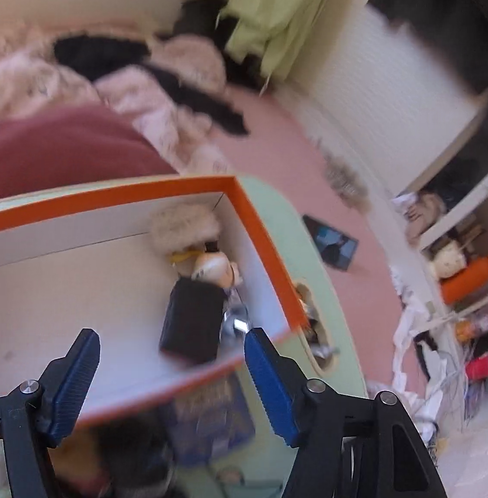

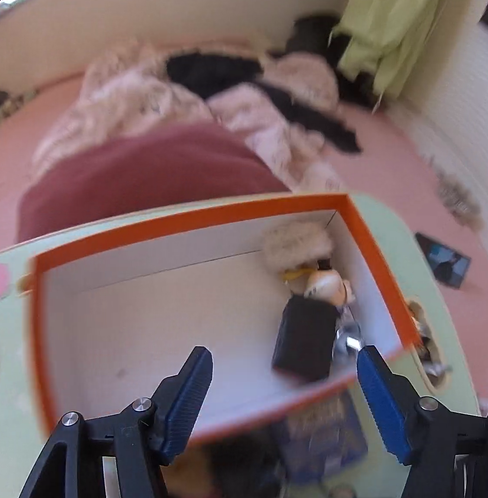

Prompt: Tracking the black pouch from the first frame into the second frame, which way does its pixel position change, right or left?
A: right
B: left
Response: A

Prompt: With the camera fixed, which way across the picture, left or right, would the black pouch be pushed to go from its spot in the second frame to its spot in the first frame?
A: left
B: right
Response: A

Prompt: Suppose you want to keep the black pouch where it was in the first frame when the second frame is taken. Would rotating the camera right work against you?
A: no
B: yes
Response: A

